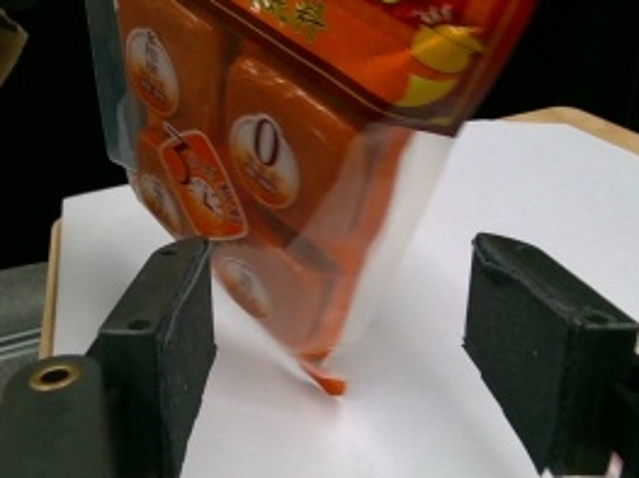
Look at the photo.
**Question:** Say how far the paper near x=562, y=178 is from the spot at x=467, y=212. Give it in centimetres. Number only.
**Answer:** 10.5

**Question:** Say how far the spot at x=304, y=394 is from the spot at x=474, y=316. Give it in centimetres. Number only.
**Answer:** 18.7

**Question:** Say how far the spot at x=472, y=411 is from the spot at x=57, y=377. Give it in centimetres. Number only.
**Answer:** 23.8

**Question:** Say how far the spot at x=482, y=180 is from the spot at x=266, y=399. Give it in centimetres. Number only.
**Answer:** 28.6

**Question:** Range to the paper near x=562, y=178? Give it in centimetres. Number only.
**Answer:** 46.4

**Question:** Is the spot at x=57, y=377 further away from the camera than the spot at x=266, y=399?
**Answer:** Nope

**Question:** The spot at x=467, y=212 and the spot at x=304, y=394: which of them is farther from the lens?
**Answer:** spot at x=467, y=212

